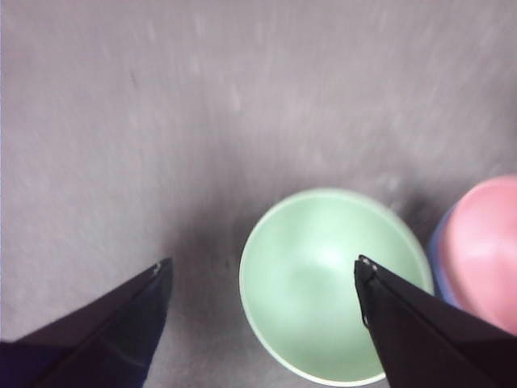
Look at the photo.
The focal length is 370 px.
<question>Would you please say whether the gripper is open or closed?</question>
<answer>It is open.</answer>
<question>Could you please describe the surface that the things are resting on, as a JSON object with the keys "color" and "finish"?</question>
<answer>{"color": "greyish brown", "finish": "slightly shiny"}</answer>
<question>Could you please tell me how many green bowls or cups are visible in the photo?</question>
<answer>There is one pale green one in view.</answer>
<question>Forward distance along the approach axis, fingertips to the green bowl seen at column 331, row 280?</question>
<answer>0.189m</answer>
